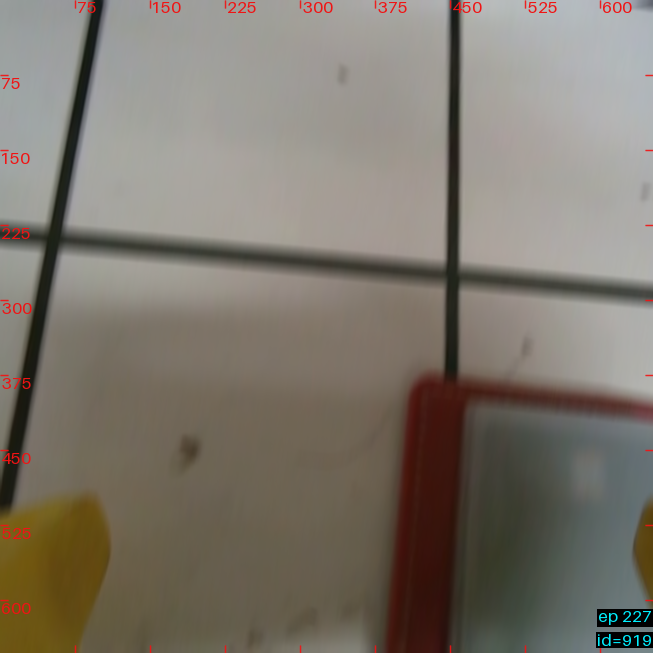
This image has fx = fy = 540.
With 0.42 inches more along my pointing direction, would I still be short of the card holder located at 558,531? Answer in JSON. {"value": true}
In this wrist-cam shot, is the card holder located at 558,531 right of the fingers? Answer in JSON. {"value": true}
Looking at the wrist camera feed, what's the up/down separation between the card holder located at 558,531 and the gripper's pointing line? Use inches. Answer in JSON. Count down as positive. {"down_in": 1.2}
